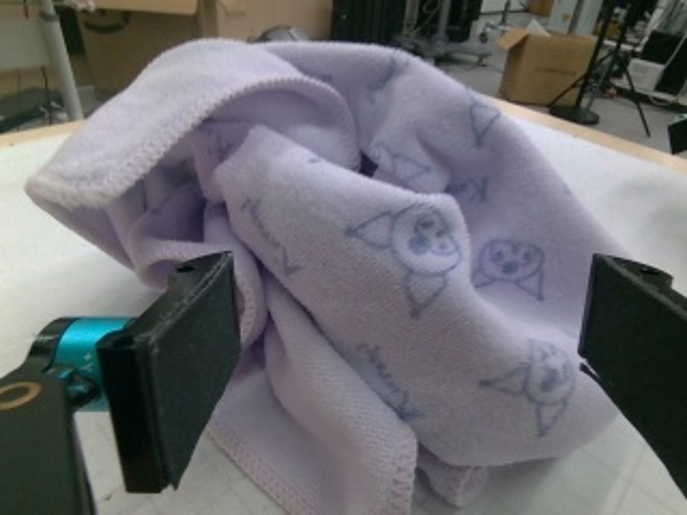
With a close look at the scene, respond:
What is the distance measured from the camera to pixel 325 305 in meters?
0.137

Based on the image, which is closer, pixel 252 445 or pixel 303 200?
pixel 303 200

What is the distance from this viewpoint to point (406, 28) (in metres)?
3.449

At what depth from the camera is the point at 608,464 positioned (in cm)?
16.4

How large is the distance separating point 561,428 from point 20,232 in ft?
0.887

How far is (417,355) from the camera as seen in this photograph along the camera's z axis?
0.431 ft

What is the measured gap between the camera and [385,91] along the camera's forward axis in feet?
0.565

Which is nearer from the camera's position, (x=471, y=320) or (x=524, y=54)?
(x=471, y=320)

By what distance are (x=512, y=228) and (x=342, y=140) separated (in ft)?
0.226

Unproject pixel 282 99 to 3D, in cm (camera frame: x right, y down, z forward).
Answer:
(-2.0, -5.2, 15.5)

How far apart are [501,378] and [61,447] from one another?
4.21 inches

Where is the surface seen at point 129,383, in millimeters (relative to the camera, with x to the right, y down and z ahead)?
(-30, 18, 67)

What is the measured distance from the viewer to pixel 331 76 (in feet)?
0.573

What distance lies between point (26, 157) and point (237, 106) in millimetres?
249

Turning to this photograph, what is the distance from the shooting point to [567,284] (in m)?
0.160

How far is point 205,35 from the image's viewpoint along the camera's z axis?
1995mm

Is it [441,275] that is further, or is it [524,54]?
[524,54]

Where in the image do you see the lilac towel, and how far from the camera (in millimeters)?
[383,267], 126 millimeters
